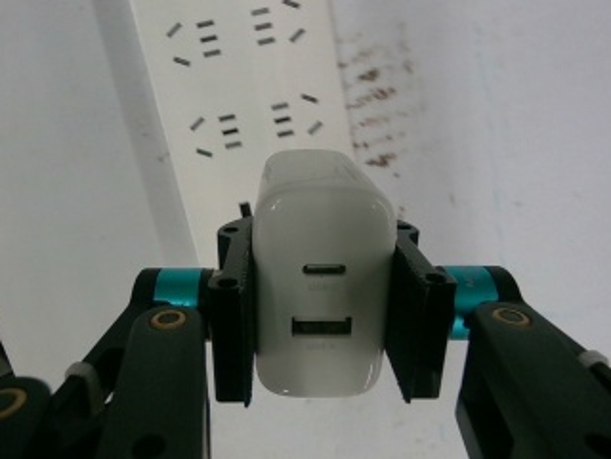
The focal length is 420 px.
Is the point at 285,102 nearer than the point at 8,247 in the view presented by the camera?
Yes

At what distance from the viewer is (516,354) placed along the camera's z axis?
0.066 metres

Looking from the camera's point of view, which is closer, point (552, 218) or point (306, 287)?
point (306, 287)

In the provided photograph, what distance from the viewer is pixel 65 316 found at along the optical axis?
22.9cm

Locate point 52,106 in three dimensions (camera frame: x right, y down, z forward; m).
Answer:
(-0.133, -0.065, 0.206)

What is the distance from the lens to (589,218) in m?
0.255

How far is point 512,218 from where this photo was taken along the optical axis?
24.9 cm

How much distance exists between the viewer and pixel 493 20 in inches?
8.81

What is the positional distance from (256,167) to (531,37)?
0.532 ft

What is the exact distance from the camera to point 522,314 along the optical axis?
7.7 centimetres

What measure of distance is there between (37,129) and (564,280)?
312 millimetres

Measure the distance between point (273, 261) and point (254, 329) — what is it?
0.021 m

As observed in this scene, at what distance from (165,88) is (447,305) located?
0.517 ft

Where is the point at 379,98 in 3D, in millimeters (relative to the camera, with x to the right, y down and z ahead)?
(39, -70, 225)

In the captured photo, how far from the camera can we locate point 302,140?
0.197 meters

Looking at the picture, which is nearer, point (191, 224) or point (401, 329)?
point (401, 329)

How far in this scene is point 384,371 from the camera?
0.846ft
